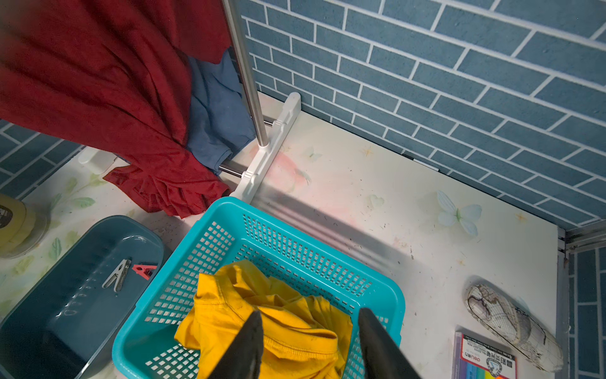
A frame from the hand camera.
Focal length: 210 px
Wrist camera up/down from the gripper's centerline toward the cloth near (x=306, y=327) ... down
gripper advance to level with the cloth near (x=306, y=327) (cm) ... 14
